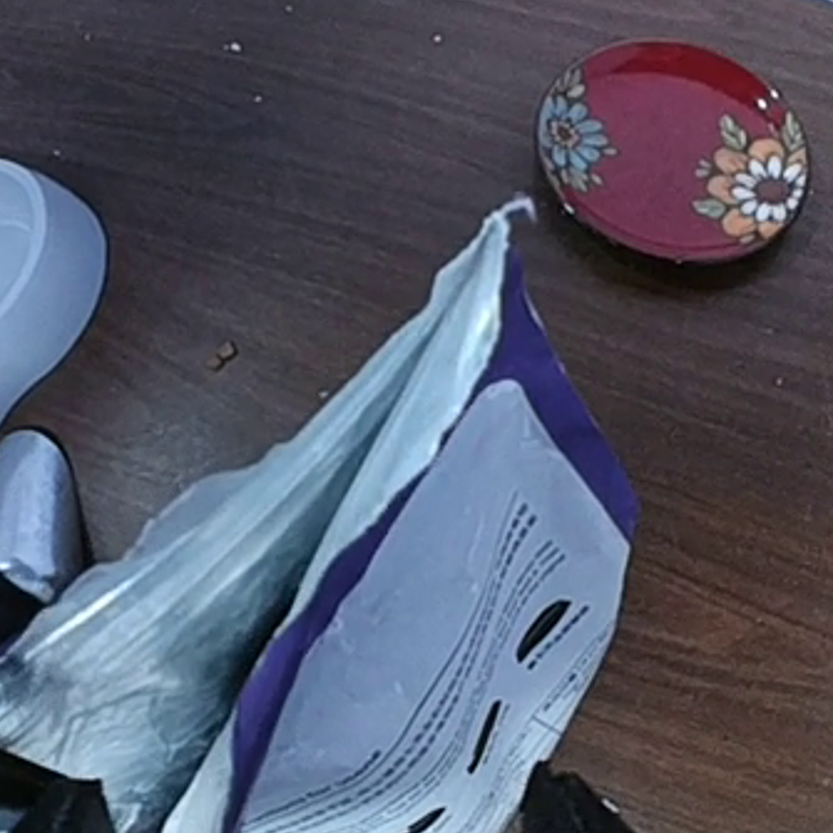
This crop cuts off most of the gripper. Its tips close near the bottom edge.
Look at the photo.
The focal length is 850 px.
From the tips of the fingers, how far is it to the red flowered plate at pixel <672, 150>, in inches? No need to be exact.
17 inches
